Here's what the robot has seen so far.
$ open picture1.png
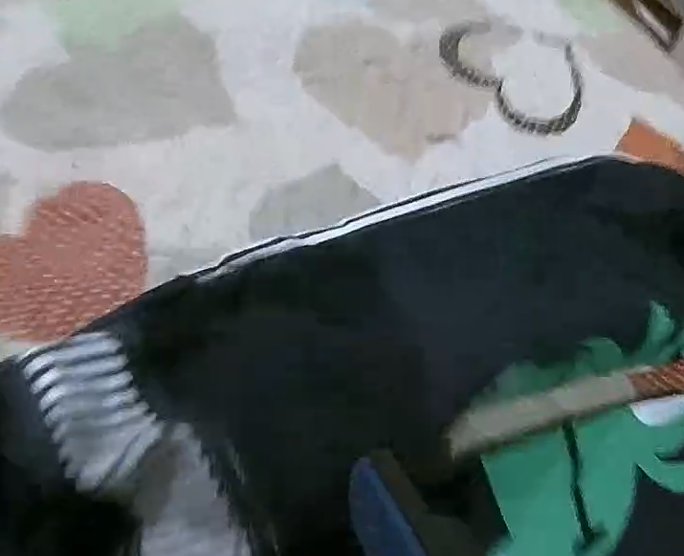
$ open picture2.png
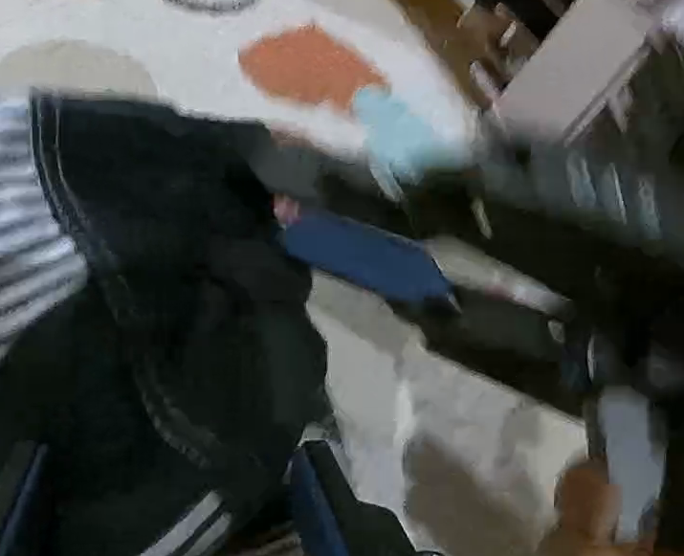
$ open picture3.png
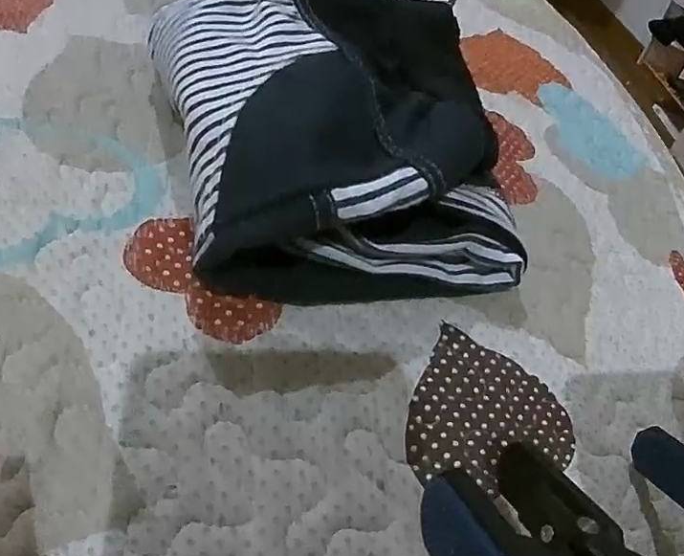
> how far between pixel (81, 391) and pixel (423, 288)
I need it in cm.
As the crow flies, pixel (81, 391) to pixel (423, 288) is 13.4 cm.
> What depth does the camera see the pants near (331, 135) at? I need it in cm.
The pants near (331, 135) are at a depth of 19.8 cm.
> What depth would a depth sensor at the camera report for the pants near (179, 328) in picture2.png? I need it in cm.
In camera coordinates, the pants near (179, 328) in picture2.png has a depth of 14.6 cm.
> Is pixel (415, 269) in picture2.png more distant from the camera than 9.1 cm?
yep
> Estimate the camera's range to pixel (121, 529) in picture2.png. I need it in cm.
Judging by eye, pixel (121, 529) in picture2.png is 11.1 cm from the camera.
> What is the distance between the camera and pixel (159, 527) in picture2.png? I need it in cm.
The picture puts pixel (159, 527) in picture2.png at a depth of 11.6 cm.
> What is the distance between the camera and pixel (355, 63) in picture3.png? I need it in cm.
The camera's distance to pixel (355, 63) in picture3.png comes out to 22.9 cm.
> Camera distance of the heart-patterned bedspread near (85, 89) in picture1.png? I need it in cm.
The heart-patterned bedspread near (85, 89) in picture1.png appears at a camera distance of 28.2 cm.
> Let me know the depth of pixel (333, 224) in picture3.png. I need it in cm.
Pixel (333, 224) in picture3.png has a depth from the camera of 18.9 cm.
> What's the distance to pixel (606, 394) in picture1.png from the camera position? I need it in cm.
Pixel (606, 394) in picture1.png sits 23.0 cm from the camera.
